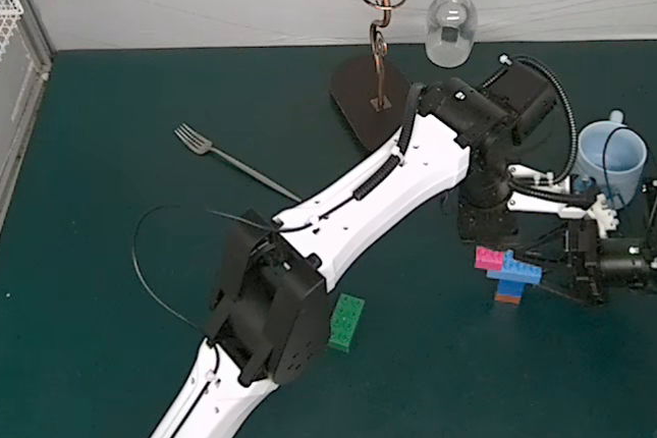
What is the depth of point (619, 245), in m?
0.869
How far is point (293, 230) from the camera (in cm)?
59.3
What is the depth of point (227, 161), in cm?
110.8
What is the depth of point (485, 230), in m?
0.806
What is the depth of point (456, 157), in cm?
64.6
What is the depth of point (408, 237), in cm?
64.4
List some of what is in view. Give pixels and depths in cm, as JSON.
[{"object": "wine glass hanging", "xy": [452, 26], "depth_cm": 100.3}, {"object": "silver metal fork", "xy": [194, 140], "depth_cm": 113.3}]
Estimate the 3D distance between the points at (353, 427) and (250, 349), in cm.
31.5
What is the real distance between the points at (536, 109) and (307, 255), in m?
0.306
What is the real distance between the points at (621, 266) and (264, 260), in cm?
45.0
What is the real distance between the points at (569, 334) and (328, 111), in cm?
48.7
